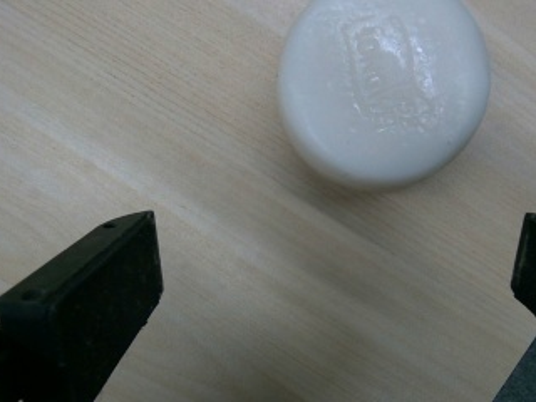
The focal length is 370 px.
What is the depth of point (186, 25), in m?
0.14
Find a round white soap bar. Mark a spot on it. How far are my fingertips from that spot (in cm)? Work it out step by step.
Where the fingertips would meet: pixel (333, 221), depth ≈ 11.2 cm
Round white soap bar: pixel (384, 89), depth ≈ 10.4 cm
Forward = object depth - fingertip depth = 10.4 - 11.2 = -0.8 cm
Right of the fingertips ≈ 1.4 cm
Down from the fingertips ≈ -3.8 cm
Total distance = sqrt(forward^2 + right^2 + down^2) = sqrt((-0.8)^2 + 1.4^2 + (-3.8)^2) = 4.1 cm
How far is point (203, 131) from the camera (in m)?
0.14
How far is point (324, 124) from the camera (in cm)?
10.6
